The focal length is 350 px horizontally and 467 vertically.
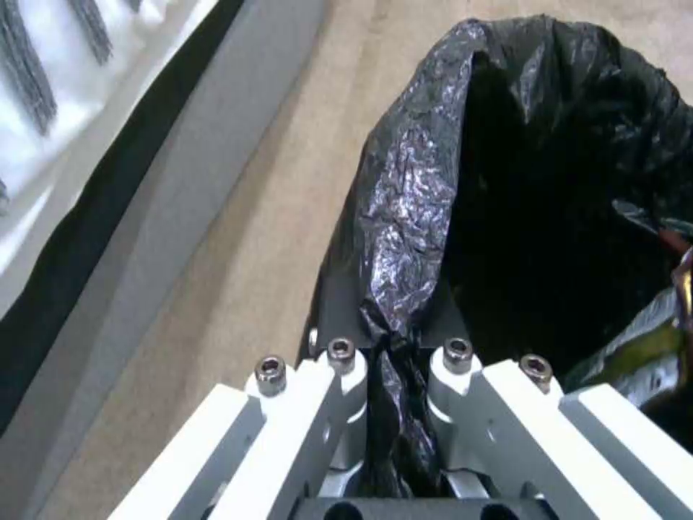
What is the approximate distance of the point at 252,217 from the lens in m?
0.64

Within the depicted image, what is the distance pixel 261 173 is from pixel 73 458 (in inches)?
17.37

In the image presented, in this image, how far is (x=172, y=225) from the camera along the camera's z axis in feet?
1.80

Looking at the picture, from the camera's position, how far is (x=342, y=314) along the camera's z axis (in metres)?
0.10

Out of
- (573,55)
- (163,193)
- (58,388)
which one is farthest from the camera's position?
(163,193)

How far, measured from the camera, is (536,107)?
0.14m

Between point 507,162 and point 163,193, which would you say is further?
point 163,193

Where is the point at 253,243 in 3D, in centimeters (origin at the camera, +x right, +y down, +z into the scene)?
(-16.5, -2.6, 61.3)

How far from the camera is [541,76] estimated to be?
0.14 metres

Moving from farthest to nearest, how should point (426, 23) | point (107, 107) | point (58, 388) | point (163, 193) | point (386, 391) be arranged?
point (426, 23) → point (163, 193) → point (58, 388) → point (107, 107) → point (386, 391)

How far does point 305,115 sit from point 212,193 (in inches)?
9.54

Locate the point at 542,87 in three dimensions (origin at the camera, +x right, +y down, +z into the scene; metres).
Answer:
(0.078, -0.053, 0.141)

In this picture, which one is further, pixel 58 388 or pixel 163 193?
pixel 163 193

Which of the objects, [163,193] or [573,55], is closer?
[573,55]

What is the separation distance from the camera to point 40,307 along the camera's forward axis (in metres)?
0.33

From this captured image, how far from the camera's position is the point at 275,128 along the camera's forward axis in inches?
28.91

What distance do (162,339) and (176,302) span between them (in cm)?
4.9

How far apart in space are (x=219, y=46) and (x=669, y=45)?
91.2 cm

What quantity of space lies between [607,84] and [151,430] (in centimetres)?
56.5

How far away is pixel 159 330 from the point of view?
1.829 feet

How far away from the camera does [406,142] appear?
0.364 ft

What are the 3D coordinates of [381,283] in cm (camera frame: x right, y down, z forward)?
(0.9, 0.4, 9.8)
